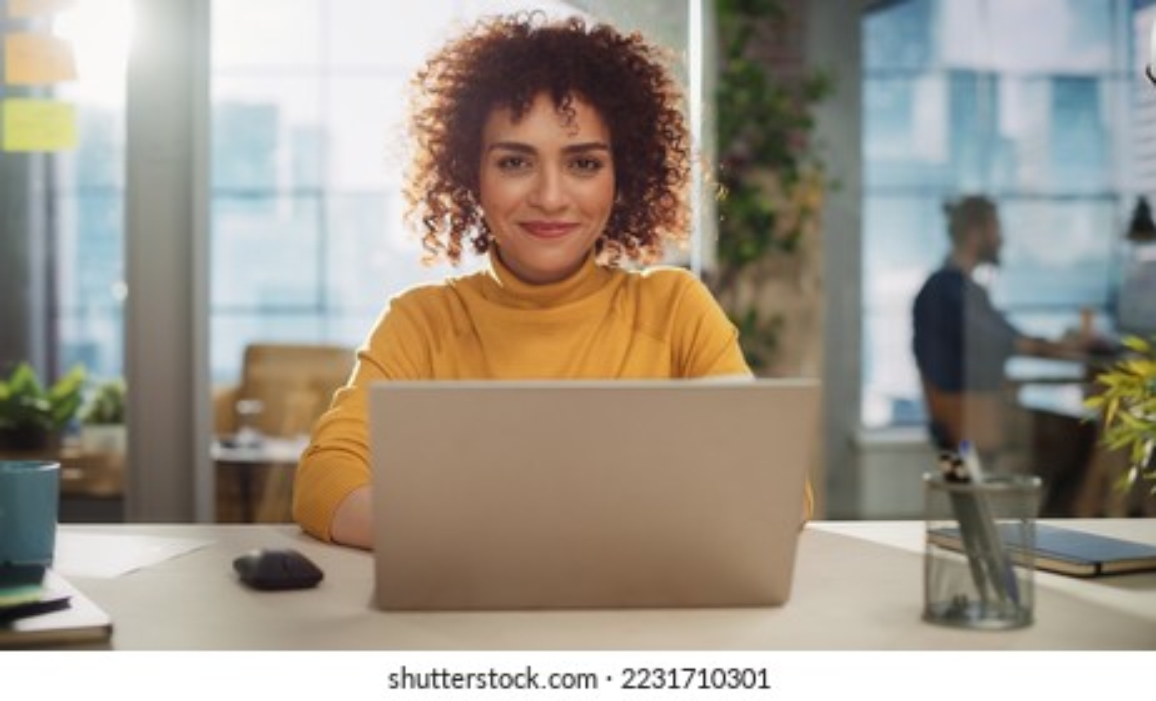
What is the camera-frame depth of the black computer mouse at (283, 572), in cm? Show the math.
Opposite edges: (233, 569), (322, 570)
Actual size across the line of sight ≈ 7.0 cm
Size in pixels = √((322 − 233)² + (570 − 569)²) = 89 px
Focal length ≈ 2330 px
Distance = focal length × actual size / size in pixels = 2330 × 7.0 / 89 = 183.3 cm
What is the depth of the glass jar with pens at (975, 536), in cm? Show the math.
Opposite edges: (972, 444), (969, 628)
Actual size across the line of sight ≈ 13.6 cm
Size in pixels = √((972 − 969)² + (628 − 444)²) = 184 px
Distance = focal length × actual size / size in pixels = 2330 × 13.6 / 184 = 172.2 cm
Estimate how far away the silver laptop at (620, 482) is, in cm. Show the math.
Opposite edges: (372, 493), (806, 493)
Actual size across the line of sight ≈ 31.5 cm
Size in pixels = 806 − 372 = 434 px
Distance = focal length × actual size / size in pixels = 2330 × 31.5 / 434 = 169.1 cm
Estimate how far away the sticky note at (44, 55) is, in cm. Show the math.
Opposite edges: (4, 59), (74, 59)
Actual size across the line of sight ≈ 10.1 cm
Size in pixels = 74 − 4 = 70 px
Distance = focal length × actual size / size in pixels = 2330 × 10.1 / 70 = 336.2 cm
